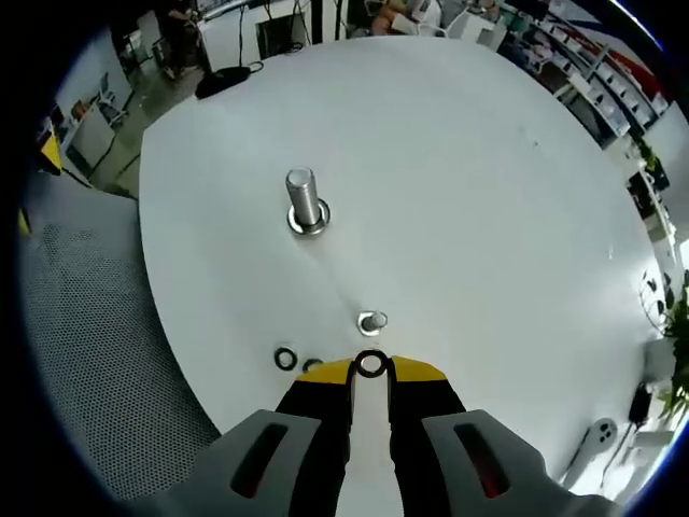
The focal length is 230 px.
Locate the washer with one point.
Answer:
(370, 364)

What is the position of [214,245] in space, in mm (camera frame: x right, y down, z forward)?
(-141, -13, 185)

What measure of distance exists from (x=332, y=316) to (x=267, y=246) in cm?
8.4

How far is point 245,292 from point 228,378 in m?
0.079

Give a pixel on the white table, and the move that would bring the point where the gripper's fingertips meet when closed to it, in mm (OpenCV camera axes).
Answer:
(484,194), offset (132, -131, 104)

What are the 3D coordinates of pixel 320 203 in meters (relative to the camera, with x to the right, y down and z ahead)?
(-0.036, -0.048, 0.188)

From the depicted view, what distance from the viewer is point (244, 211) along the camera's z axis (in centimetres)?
19.8

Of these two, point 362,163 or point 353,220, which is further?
point 362,163

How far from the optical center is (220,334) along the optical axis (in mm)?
162

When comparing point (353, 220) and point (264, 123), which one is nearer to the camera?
point (353, 220)

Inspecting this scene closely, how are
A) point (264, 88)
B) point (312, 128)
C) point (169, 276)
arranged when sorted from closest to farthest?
point (169, 276), point (312, 128), point (264, 88)

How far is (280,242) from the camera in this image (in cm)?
19.2

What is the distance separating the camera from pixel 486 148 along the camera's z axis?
260 millimetres

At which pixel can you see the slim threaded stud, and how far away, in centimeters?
(373, 321), 17.8 centimeters

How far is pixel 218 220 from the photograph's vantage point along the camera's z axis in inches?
7.62

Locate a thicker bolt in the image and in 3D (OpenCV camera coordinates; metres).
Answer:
(305,200), at (-0.039, -0.040, 0.150)

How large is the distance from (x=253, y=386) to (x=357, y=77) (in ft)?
1.442

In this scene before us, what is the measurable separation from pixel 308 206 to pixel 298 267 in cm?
5.6

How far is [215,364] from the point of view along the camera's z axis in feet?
0.500

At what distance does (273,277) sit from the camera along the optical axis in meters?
0.182

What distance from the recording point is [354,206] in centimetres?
20.9
